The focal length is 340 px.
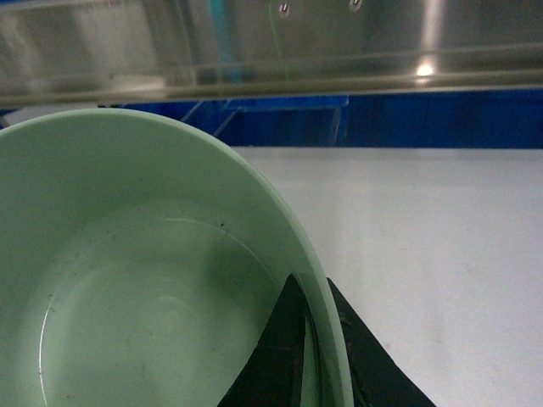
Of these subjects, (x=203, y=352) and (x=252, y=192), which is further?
(x=203, y=352)

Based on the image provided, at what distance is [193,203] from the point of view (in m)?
0.109

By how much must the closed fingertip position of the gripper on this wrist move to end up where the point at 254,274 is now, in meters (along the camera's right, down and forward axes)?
(-0.016, -0.003, 0.007)

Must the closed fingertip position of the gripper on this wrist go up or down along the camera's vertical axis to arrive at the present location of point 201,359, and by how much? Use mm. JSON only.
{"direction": "down", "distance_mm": 25}

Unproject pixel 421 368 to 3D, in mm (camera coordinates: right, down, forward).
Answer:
(94, 103, 222)

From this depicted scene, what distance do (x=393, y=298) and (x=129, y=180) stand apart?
21.7 cm

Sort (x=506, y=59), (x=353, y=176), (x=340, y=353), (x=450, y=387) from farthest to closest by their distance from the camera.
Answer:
(x=353, y=176) > (x=506, y=59) > (x=450, y=387) > (x=340, y=353)

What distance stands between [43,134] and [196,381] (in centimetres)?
8.5

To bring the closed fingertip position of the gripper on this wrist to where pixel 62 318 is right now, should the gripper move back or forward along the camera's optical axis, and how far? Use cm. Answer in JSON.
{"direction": "forward", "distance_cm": 2.2}

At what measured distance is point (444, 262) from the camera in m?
0.273

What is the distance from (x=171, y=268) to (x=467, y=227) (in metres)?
0.267

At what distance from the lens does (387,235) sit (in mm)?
299

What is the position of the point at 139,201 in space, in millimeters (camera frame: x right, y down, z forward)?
(-46, -4, 115)

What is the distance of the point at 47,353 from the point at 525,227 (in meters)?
0.337

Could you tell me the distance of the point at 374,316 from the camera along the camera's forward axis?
0.820ft

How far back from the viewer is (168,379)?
0.111 meters

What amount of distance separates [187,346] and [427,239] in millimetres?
239

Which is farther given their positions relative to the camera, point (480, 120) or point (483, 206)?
point (480, 120)

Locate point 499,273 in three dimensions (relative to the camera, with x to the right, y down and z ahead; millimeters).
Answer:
(170, 47, 259)

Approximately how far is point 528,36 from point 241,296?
0.971ft

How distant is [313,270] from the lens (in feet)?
0.249

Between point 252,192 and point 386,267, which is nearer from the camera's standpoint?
point 252,192

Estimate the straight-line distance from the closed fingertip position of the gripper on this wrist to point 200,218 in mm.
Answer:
42

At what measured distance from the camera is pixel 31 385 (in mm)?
118

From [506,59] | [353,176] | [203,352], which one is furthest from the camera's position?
[353,176]

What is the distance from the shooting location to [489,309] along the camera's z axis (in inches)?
9.51

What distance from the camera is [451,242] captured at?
28.4cm
